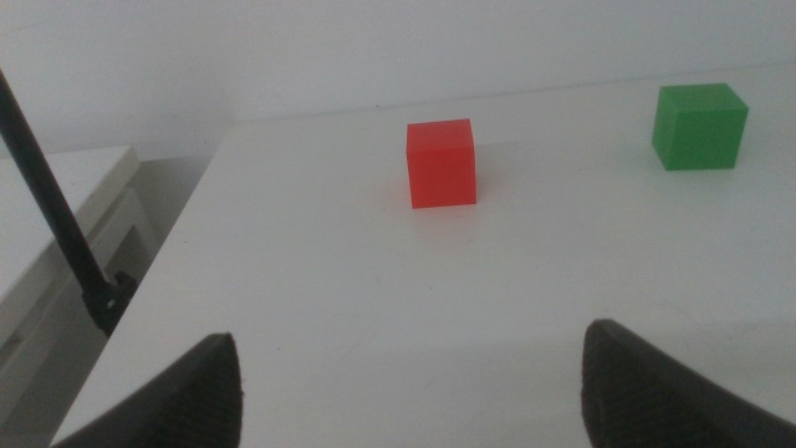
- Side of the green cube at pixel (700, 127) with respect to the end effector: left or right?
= right
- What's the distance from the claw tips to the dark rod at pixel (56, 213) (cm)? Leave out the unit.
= 40.3
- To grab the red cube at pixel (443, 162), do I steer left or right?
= right
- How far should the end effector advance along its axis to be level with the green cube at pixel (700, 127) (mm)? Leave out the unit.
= 330
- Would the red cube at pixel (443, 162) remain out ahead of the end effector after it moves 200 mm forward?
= yes
